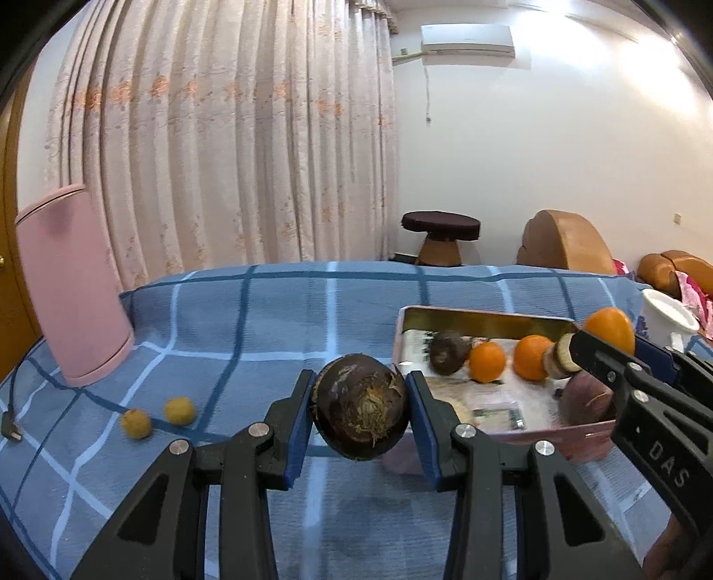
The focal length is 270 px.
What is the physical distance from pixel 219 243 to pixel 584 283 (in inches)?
48.26

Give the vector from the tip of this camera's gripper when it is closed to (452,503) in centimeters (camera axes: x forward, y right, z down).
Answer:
(0.3, 6.0, 8.9)

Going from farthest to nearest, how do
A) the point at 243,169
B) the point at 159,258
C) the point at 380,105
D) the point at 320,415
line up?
1. the point at 380,105
2. the point at 243,169
3. the point at 159,258
4. the point at 320,415

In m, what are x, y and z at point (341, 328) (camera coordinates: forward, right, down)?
(0.293, -0.018, 0.023)

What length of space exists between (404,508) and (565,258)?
1.198 metres

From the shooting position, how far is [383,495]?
143 millimetres

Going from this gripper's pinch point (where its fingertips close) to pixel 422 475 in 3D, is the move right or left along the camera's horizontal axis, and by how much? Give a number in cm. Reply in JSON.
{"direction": "right", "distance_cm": 4.3}

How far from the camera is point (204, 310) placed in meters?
0.297

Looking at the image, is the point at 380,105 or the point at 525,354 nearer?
the point at 525,354

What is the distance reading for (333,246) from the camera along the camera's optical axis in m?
1.751

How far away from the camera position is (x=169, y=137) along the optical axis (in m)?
0.677

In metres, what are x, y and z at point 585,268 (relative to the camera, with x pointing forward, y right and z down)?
(0.849, 0.947, -0.161)

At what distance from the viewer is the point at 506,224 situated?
83.82 inches

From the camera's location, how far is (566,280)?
1.007ft

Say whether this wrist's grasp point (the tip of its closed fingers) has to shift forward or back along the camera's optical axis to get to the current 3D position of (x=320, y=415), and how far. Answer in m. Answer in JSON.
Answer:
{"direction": "back", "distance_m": 0.036}

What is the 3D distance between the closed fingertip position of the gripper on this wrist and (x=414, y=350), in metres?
0.147

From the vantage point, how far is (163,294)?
302mm

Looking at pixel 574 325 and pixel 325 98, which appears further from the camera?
pixel 325 98

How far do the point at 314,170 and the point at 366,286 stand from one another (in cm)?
134.1

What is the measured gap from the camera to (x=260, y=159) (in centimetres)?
110.5

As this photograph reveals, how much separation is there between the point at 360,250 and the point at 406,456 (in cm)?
203.7

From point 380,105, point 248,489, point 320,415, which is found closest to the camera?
point 248,489

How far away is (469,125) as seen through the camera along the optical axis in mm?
1851

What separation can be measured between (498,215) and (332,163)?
1532 millimetres

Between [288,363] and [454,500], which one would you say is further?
[288,363]

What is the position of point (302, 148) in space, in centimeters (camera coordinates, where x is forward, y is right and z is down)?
(124.5, -29.6, -82.9)

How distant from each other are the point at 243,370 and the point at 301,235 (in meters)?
1.297
